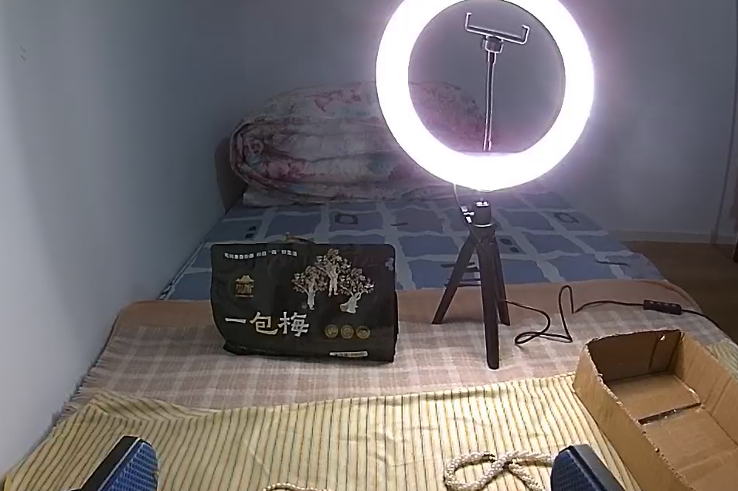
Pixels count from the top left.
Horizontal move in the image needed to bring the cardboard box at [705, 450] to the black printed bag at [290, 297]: left.
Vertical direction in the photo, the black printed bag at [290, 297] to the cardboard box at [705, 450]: down.
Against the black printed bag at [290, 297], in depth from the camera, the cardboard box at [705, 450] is closer.
